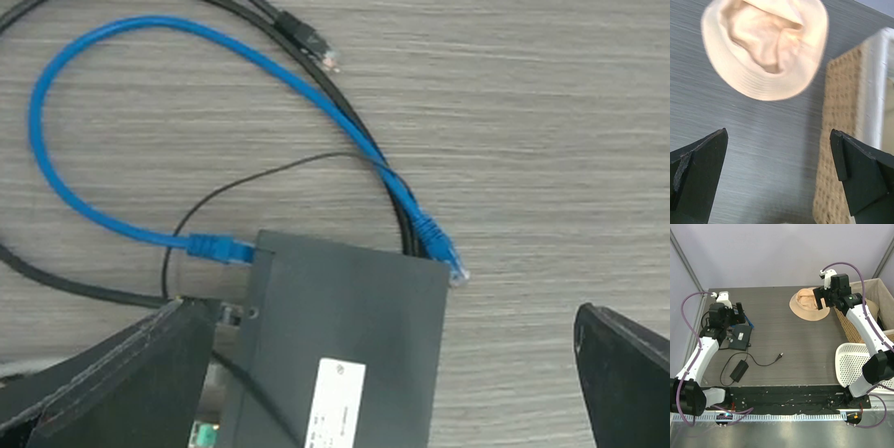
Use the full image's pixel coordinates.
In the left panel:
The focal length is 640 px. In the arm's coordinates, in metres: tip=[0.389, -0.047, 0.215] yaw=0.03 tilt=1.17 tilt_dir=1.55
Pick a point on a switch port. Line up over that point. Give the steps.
Switch port: pixel (251, 258)
Where the gripper would land: (349, 373)
Error right in the image ≈ -0.050 m
Error up in the image ≈ 0.058 m
Image right, in the arm's axes = (cos(yaw), sin(yaw)) = (cos(0.03), sin(0.03)) = (1.000, 0.030)
Image up, in the arm's axes = (-sin(yaw), cos(yaw)) = (-0.030, 1.000)
Move = error right × image right + error up × image up = -0.050 × (1.000, 0.030) + 0.058 × (-0.030, 1.000) = (-0.052, 0.057) m
Goal = tip + move = (0.389, -0.047) + (-0.052, 0.057) = (0.337, 0.010) m
Length of the move = √((-0.052)² + 0.057²) = 0.077 m
Lined up to begin with (within 0.02 m)? 0.077 ≥ 0.02, so no
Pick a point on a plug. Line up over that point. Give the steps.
Plug: pixel (218, 243)
Where the gripper would land: (349, 373)
Error right in the image ≈ -0.067 m
Error up in the image ≈ 0.065 m
Image right, in the arm's axes = (cos(yaw), sin(yaw)) = (cos(0.03), sin(0.03)) = (1.000, 0.030)
Image up, in the arm's axes = (-sin(yaw), cos(yaw)) = (-0.030, 1.000)
Move = error right × image right + error up × image up = -0.067 × (1.000, 0.030) + 0.065 × (-0.030, 1.000) = (-0.069, 0.063) m
Goal = tip + move = (0.389, -0.047) + (-0.069, 0.063) = (0.320, 0.016) m
Length of the move = √((-0.069)² + 0.063²) = 0.093 m
Lined up to begin with (within 0.02 m)? 0.093 ≥ 0.02, so no
